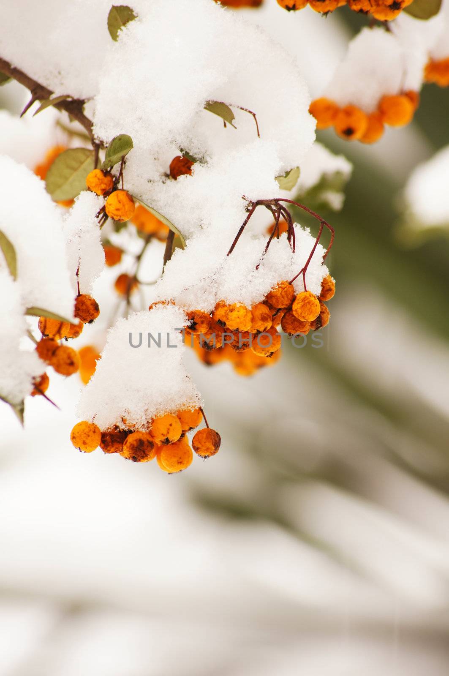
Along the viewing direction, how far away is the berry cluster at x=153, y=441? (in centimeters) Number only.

19

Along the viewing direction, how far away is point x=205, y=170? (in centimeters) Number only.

20

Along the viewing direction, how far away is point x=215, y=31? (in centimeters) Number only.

21

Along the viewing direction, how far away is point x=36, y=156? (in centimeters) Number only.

29

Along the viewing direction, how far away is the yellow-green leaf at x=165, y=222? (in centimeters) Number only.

19

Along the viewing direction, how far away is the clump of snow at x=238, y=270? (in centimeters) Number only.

19

